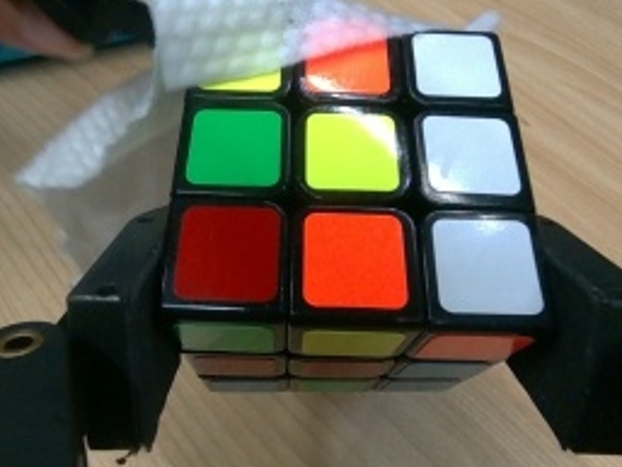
[INFO] scrambled puzzle cube pixel: (354, 197)
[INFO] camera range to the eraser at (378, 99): not in this picture
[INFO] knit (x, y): can't see any knit
[INFO] Euclidean the spot at (311, 306)–the spot at (238, 441): 5 inches
[INFO] white embossed tissue (x, y): (221, 22)
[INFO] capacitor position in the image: not in the image
